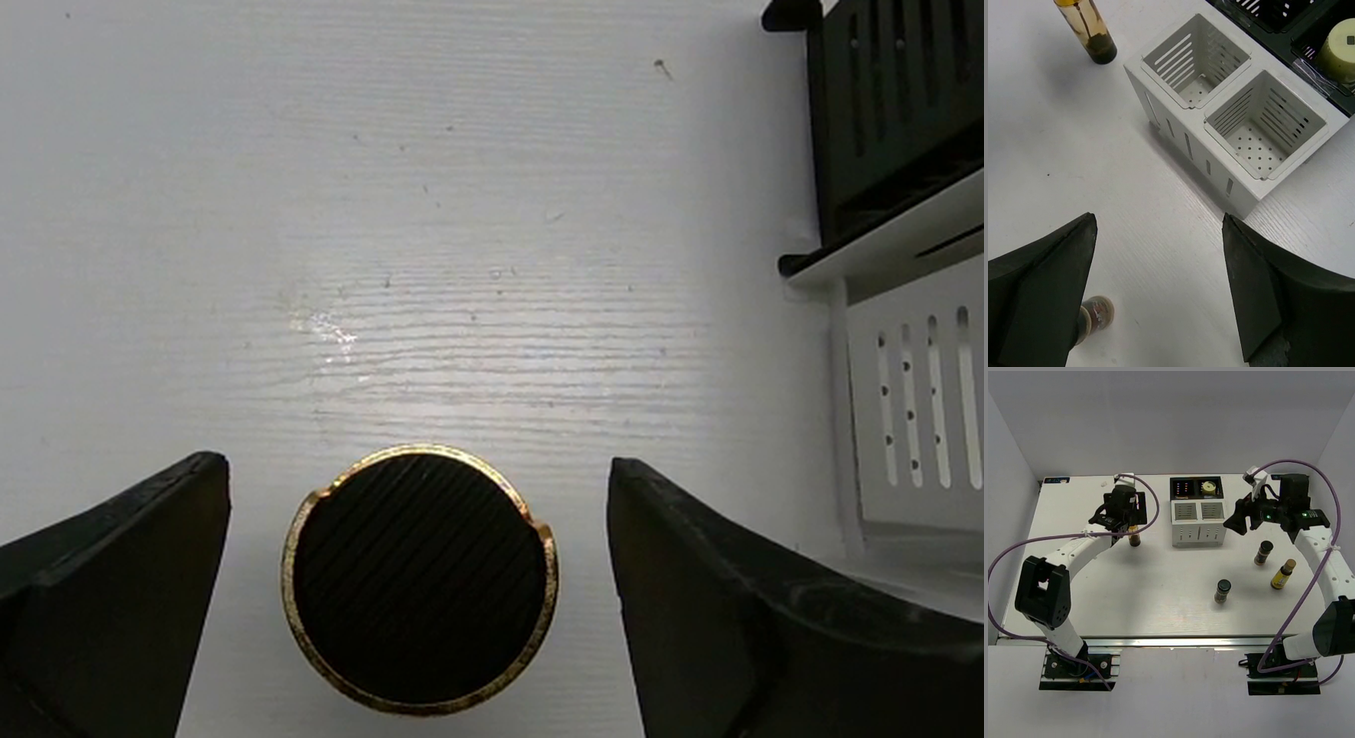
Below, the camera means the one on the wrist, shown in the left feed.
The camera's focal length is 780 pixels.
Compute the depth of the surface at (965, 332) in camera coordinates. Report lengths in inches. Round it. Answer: Approximately 9 inches.
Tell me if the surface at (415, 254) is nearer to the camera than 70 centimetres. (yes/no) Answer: Yes.
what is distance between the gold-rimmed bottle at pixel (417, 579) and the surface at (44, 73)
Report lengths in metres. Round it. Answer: Best guess: 0.29 metres.
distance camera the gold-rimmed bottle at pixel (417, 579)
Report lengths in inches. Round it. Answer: 5 inches from the camera.
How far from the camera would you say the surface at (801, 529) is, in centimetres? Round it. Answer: Approximately 30 centimetres.
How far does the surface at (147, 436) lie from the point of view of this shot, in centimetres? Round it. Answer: About 28 centimetres from the camera.
